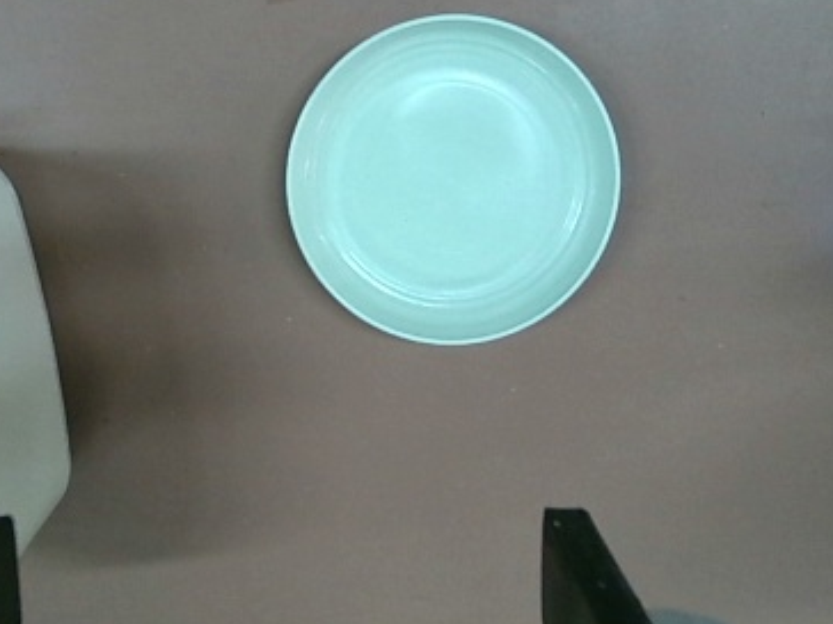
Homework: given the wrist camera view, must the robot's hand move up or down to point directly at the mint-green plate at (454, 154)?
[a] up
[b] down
[a]
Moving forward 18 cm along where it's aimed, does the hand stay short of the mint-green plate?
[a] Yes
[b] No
[a]
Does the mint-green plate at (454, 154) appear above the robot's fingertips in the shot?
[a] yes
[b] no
[a]
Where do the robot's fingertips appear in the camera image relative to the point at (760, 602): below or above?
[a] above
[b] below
[a]
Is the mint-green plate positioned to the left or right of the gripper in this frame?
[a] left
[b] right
[b]
